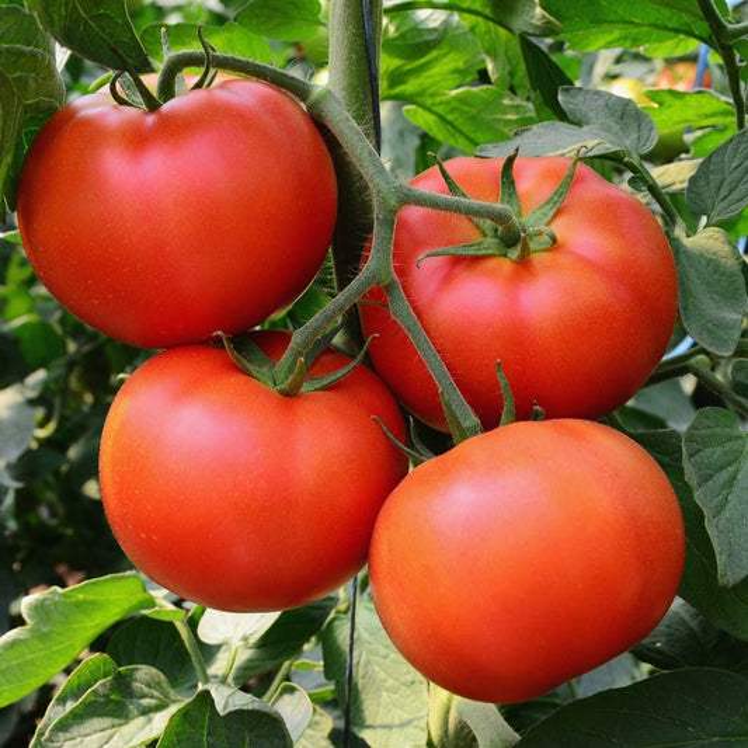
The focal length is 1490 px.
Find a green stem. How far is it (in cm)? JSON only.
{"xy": [656, 194], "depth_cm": 42.0}
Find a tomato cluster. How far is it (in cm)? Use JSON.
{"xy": [333, 456], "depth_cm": 36.2}
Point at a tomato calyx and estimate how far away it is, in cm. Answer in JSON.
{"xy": [514, 229], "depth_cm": 36.9}
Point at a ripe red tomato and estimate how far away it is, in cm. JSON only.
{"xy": [177, 211], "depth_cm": 35.8}
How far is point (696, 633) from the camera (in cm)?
46.7
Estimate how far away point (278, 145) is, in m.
0.368
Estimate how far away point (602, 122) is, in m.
0.426
